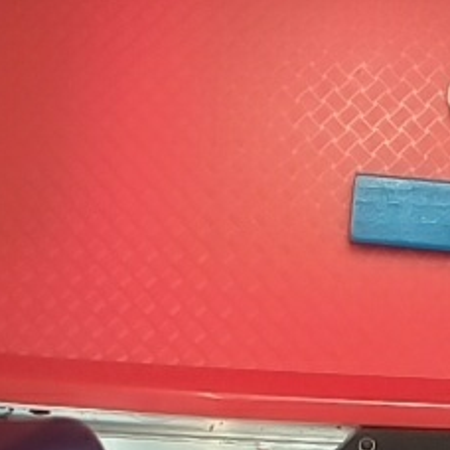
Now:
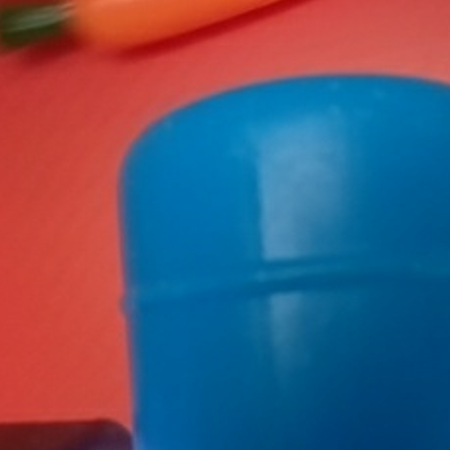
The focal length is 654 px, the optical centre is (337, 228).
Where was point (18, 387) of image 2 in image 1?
[189, 66]
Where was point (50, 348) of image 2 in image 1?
[224, 42]
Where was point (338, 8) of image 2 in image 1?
out of view
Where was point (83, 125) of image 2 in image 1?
out of view
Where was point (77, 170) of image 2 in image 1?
out of view
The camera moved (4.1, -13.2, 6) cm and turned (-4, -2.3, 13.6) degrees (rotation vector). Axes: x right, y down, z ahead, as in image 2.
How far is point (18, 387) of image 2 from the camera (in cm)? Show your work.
Same point in image 1: (189, 66)
Lens distortion: too large to triangulate
Depth by eye ~ 22.5 cm
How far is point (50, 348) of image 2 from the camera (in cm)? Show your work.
Same point in image 1: (224, 42)
Lens distortion: too large to triangulate
Depth by eye ~ 22.4 cm
